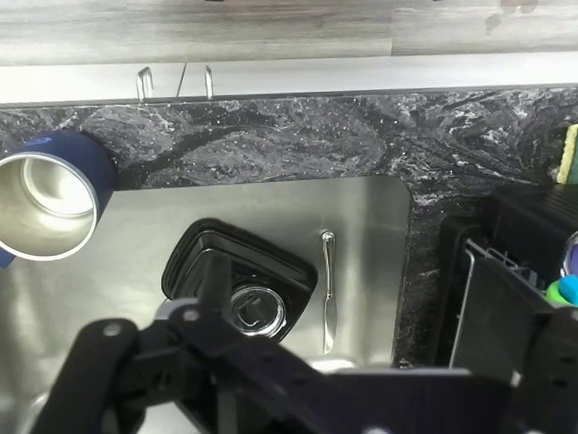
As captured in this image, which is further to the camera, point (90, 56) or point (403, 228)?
point (90, 56)

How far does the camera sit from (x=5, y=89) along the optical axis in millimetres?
446

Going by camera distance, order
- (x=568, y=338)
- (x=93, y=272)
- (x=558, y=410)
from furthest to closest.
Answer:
(x=93, y=272) → (x=568, y=338) → (x=558, y=410)

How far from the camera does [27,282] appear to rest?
598 mm

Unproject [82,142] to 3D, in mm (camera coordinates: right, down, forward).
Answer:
(-181, -65, 381)

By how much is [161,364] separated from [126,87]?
417 mm

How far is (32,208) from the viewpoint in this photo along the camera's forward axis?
39.6 centimetres

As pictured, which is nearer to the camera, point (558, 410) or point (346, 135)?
point (558, 410)

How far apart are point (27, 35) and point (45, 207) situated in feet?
2.878

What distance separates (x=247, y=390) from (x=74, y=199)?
1.261ft

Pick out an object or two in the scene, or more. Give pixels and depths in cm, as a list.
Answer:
- knife (329, 289): 69.2 cm

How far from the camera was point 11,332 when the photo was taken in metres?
0.615

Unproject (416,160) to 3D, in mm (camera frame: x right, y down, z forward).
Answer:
(137, -61, 483)

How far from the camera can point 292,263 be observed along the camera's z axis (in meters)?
0.644

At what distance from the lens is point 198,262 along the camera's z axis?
0.602 metres

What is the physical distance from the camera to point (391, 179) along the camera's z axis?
524 mm

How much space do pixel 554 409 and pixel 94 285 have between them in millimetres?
642

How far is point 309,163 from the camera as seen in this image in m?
0.462
